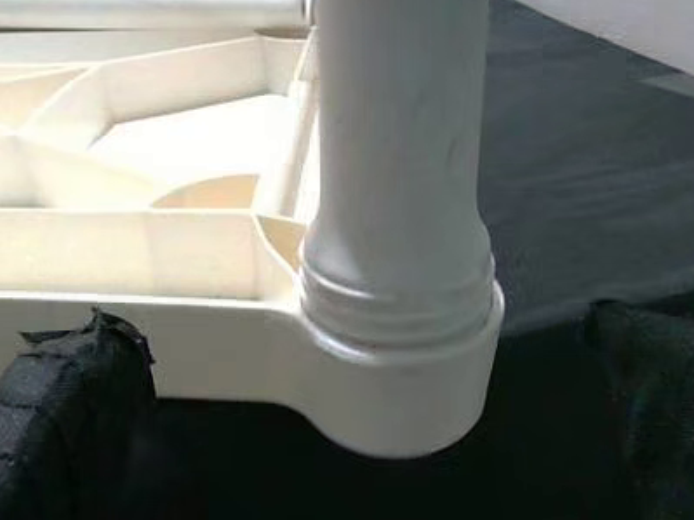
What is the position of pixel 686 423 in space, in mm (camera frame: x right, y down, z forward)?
(39, 19, 80)

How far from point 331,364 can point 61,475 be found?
4.48 inches

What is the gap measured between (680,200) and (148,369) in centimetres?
26.6

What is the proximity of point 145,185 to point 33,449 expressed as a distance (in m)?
0.176

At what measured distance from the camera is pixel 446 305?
0.174 metres

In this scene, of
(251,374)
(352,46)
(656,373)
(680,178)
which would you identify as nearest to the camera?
(656,373)

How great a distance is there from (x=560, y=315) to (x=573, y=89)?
0.253m

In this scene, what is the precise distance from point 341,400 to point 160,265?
64 mm

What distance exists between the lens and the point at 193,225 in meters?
0.197

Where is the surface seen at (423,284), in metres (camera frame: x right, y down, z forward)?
(0.018, 0.006, 0.170)

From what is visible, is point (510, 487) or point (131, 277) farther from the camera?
point (510, 487)

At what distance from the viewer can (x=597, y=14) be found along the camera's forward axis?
0.572 m

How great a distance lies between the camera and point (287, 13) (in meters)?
0.432

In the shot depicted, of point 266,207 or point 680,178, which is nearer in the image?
point 266,207

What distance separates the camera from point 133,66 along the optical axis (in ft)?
1.193

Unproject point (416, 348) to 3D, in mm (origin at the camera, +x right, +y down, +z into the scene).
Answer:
(17, 23, 178)

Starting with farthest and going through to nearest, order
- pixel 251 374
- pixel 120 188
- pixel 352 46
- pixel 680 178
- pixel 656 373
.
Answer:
pixel 680 178 > pixel 120 188 > pixel 251 374 > pixel 352 46 > pixel 656 373

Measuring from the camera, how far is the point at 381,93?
14.7cm

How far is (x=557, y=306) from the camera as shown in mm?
234

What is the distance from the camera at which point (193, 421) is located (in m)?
0.193

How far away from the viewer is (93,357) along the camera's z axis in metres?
0.083

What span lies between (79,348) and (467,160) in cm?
10.5
